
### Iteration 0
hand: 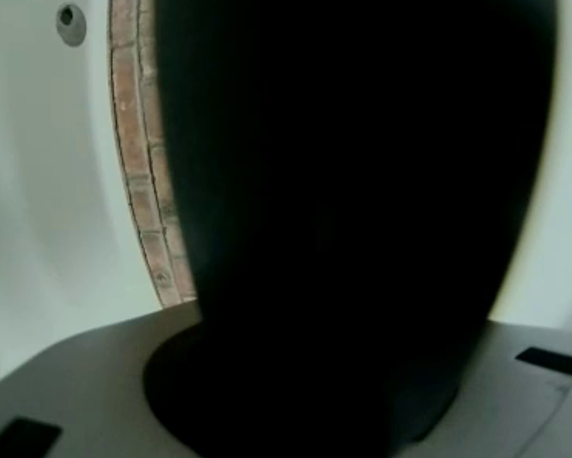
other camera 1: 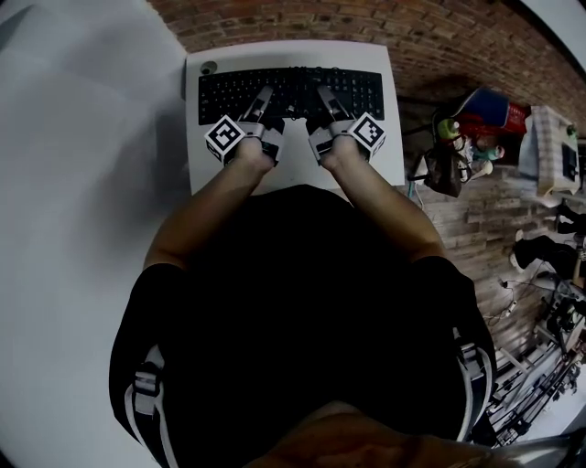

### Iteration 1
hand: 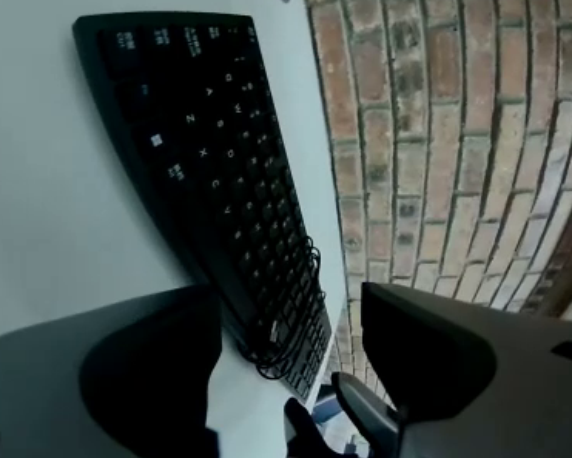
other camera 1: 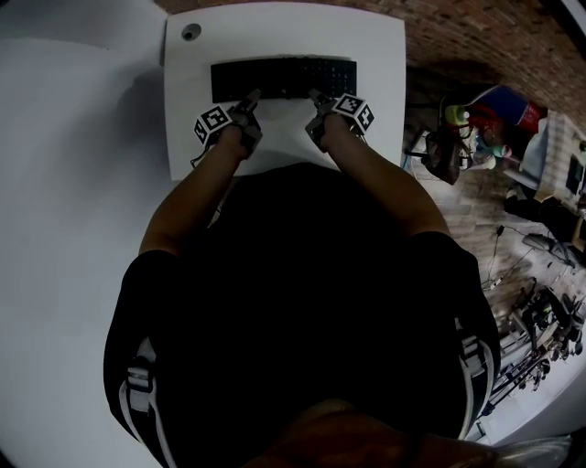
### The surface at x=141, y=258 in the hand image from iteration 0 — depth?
The surface at x=141, y=258 in the hand image from iteration 0 sits 53.0 cm from the camera.

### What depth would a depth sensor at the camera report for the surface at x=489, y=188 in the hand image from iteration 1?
The surface at x=489, y=188 in the hand image from iteration 1 sits 42.2 cm from the camera.

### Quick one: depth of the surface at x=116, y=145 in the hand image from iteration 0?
The camera sees the surface at x=116, y=145 in the hand image from iteration 0 at a depth of 40.4 cm.

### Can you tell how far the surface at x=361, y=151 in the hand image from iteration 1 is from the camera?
The depth at the surface at x=361, y=151 in the hand image from iteration 1 is 47.9 cm.

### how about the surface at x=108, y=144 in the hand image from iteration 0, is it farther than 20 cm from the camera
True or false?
true

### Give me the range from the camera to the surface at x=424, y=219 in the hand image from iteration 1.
The range from the camera to the surface at x=424, y=219 in the hand image from iteration 1 is 53.3 cm.

